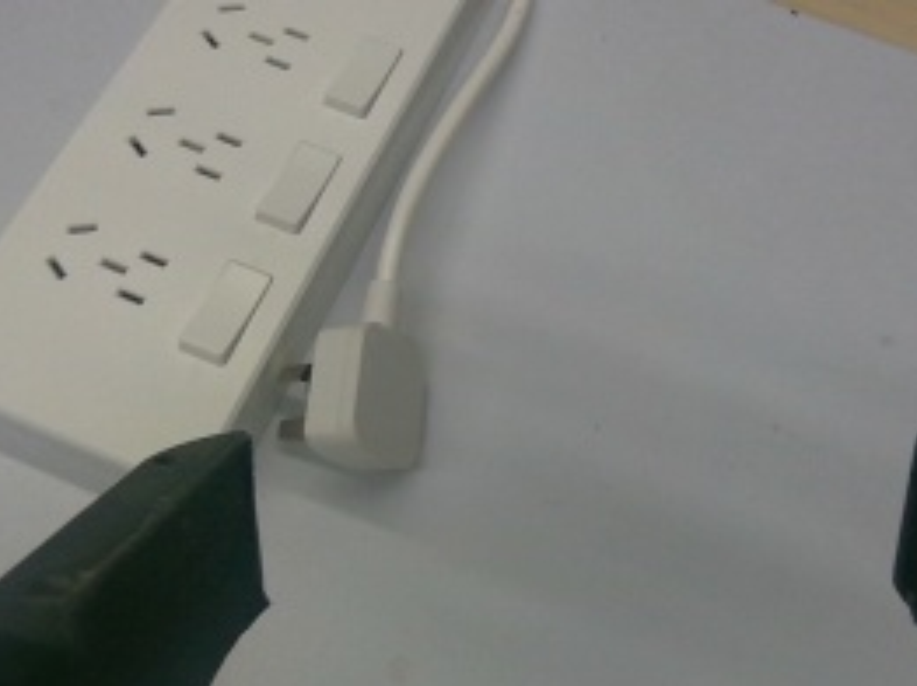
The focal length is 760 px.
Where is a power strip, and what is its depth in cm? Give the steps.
Pixel: (127, 323)
Endpoints: (92, 113), (338, 286)
Size in pixels = sqrt((338 - 92)^2 + (286 - 113)^2) = 301 px
Actual size: about 9.0 cm
Distance from the camera = focal length * actual size / size in pixels = 760 * 9.0 / 301 = 22.7 cm
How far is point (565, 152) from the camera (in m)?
0.260
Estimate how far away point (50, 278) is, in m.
0.211
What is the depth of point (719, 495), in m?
0.228
